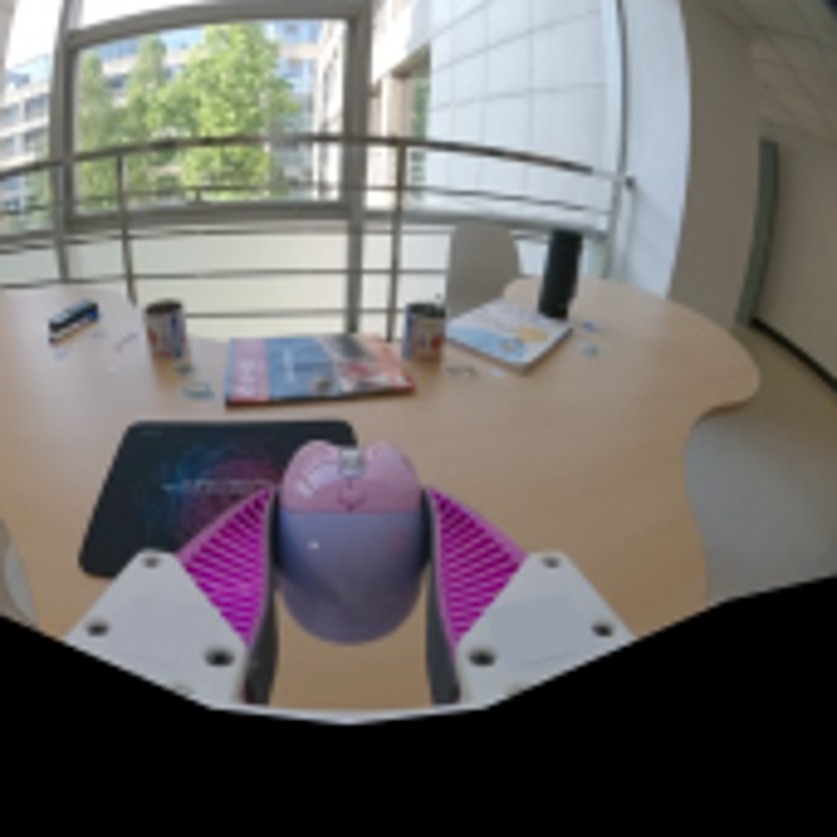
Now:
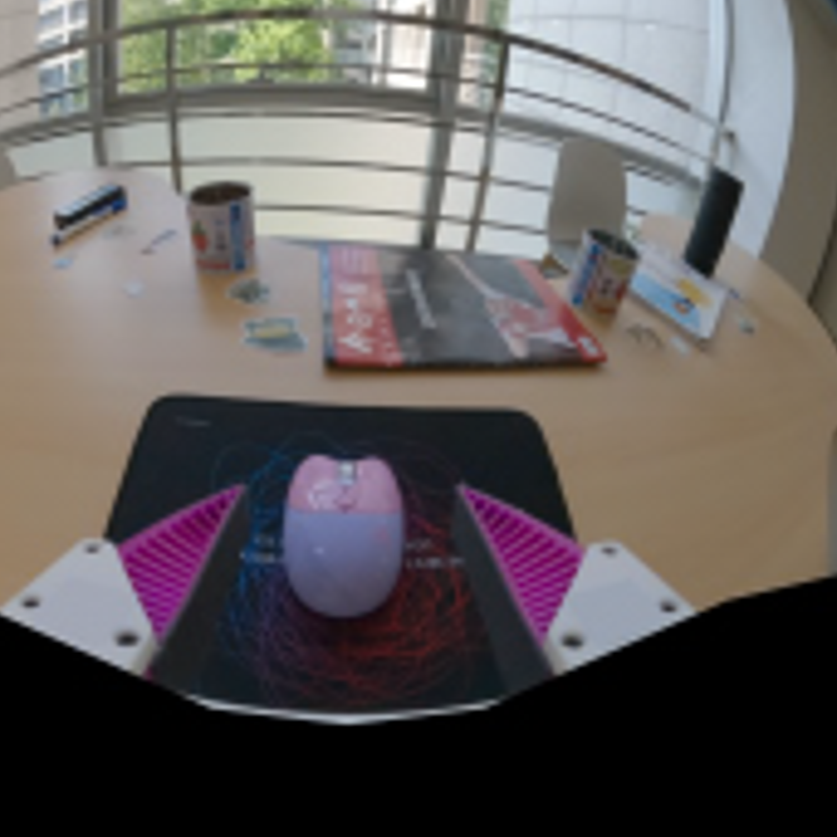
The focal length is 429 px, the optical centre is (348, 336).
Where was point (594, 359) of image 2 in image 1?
[405, 390]
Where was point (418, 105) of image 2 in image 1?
[332, 213]
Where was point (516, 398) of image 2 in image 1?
[342, 415]
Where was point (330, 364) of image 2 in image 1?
[228, 403]
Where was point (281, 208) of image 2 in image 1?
[223, 315]
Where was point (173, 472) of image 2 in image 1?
[141, 455]
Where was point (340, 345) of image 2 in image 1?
[234, 393]
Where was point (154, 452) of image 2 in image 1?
[130, 448]
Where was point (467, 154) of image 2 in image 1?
[378, 251]
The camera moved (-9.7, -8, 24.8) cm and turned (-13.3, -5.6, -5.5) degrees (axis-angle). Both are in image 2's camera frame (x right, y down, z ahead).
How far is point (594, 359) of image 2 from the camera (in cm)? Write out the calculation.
Match in image 1: (405, 390)
Lens distortion: too large to triangulate
Depth by eye ~ 37.2 cm
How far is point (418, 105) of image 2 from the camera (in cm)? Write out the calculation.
Match in image 1: (332, 213)
Lens distortion: too large to triangulate
Depth by eye ~ 155.6 cm
